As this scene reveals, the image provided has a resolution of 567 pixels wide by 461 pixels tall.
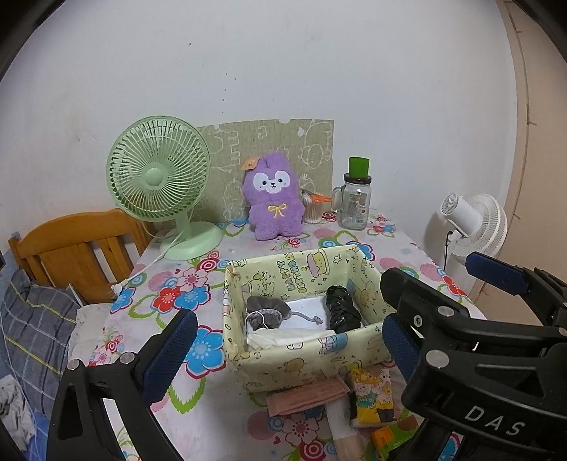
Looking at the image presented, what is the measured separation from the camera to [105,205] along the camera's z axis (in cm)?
54.1

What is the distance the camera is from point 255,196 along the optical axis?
1.745 feet

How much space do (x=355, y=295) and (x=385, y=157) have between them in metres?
0.510

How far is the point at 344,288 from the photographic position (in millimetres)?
314

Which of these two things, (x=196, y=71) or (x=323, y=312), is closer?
(x=323, y=312)

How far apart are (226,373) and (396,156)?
2.404ft

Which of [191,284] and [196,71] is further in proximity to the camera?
[196,71]

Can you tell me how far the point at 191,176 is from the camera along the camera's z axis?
383 mm

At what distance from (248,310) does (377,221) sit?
0.481 m

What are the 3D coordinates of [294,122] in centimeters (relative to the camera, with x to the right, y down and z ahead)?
(2.8, -29.5, 55.6)

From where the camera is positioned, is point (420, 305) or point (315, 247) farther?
point (315, 247)

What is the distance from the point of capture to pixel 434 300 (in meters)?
0.073

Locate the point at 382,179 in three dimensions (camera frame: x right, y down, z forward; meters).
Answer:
(0.320, -0.171, 0.666)

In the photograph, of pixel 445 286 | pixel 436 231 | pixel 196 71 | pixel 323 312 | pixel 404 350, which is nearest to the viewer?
pixel 404 350

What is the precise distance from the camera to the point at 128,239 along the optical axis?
60.7cm

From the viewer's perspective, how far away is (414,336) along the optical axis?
0.072 m

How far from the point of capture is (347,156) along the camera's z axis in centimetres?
61.9

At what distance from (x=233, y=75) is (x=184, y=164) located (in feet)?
1.014

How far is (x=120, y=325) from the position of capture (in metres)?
0.295

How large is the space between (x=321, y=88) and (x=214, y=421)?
28.45 inches

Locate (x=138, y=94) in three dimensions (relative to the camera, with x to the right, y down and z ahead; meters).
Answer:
(-0.399, -0.384, 0.433)

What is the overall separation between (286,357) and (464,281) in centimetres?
143.5

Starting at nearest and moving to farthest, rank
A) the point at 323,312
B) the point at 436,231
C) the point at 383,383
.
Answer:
1. the point at 383,383
2. the point at 323,312
3. the point at 436,231
